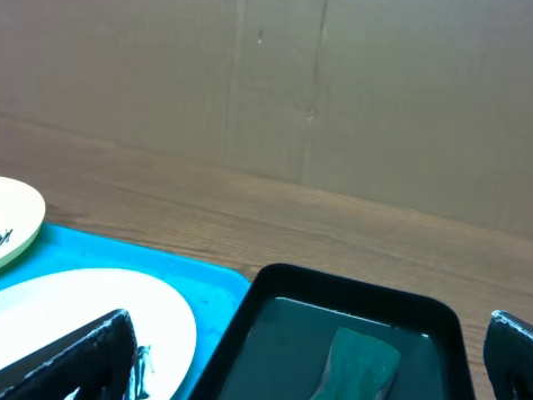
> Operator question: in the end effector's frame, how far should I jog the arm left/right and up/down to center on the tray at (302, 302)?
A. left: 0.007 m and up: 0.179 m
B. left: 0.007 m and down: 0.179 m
B
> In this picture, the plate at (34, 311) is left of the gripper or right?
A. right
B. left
B
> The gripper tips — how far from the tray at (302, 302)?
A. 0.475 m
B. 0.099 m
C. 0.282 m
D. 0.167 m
C
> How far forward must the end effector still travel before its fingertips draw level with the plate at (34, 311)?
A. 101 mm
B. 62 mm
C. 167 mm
C
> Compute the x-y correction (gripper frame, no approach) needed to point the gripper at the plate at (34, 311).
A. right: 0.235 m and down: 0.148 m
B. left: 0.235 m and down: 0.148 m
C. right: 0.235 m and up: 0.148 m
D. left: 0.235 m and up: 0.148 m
B
